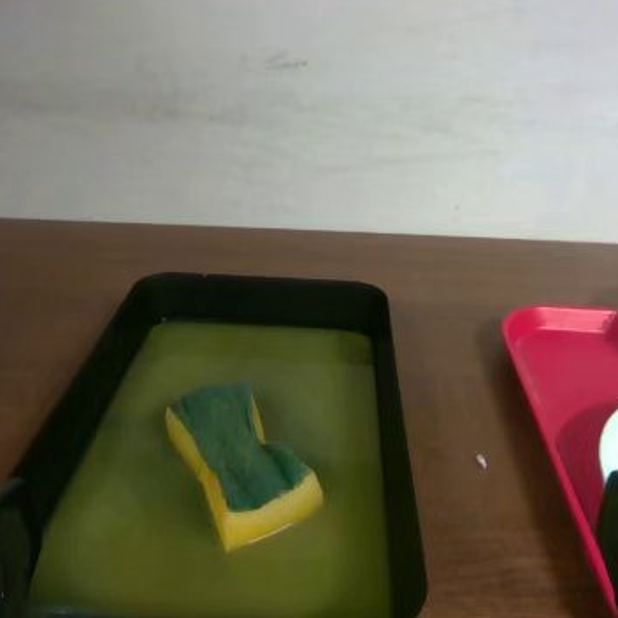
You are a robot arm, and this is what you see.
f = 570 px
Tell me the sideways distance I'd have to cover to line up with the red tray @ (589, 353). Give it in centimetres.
20.5 to the right
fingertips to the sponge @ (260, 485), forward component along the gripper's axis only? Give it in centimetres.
14.4
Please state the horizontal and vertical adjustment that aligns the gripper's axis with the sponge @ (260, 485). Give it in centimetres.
3.1 to the left, then 13.3 down
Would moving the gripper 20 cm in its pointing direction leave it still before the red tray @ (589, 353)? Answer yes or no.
Yes
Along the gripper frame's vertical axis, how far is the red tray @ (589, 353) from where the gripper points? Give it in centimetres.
15.4 down
